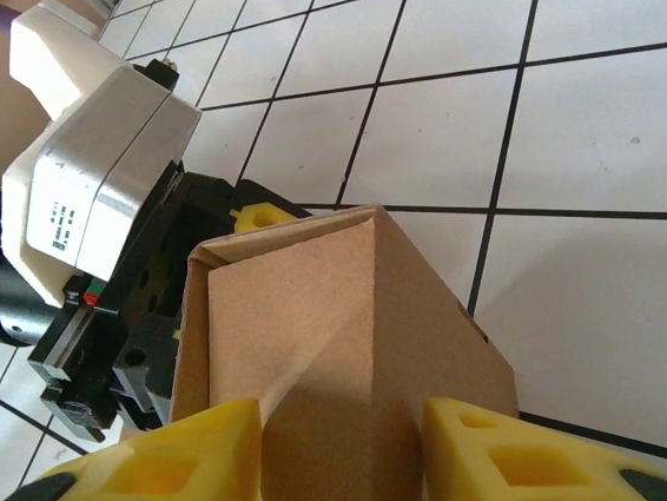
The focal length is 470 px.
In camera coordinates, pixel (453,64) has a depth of 30.8cm.
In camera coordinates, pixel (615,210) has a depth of 21.8cm.
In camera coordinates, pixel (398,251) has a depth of 10.4cm.
